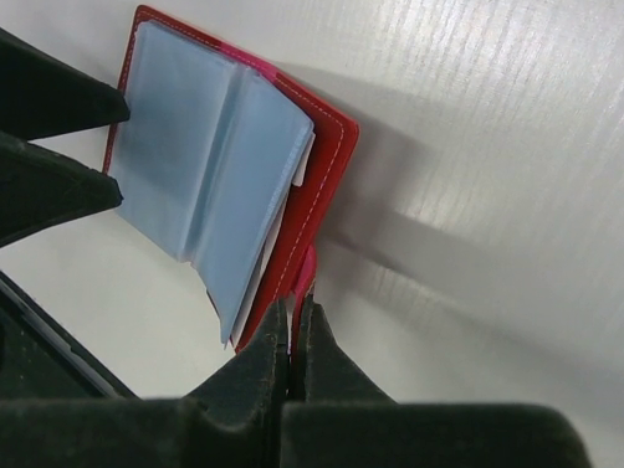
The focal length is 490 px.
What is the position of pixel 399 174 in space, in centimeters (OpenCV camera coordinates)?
(3.2, -2.2, 17.9)

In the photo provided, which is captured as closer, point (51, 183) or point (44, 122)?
point (51, 183)

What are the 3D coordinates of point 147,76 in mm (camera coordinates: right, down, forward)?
(-76, -73, 229)

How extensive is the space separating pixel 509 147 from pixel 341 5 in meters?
0.081

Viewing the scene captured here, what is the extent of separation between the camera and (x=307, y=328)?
11.9cm

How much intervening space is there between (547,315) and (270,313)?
92 millimetres

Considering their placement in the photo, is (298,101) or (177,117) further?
(177,117)

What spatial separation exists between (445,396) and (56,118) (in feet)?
0.693

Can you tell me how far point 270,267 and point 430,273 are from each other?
0.059m

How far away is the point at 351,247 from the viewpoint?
19.5 centimetres

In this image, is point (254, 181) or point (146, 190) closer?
point (254, 181)

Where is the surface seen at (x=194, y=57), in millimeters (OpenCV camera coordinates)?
(-50, -75, 209)

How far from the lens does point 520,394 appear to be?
167mm

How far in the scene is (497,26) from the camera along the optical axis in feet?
0.504

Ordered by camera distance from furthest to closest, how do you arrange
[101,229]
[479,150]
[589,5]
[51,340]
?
[51,340], [101,229], [479,150], [589,5]

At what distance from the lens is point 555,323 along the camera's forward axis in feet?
0.515

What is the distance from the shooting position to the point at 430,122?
0.170 metres

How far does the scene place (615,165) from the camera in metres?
0.141

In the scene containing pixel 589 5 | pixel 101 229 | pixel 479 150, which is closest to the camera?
pixel 589 5

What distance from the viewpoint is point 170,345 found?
0.269 m

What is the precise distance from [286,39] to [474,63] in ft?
0.252

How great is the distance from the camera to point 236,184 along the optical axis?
19.7 centimetres

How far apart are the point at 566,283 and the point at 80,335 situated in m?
0.292
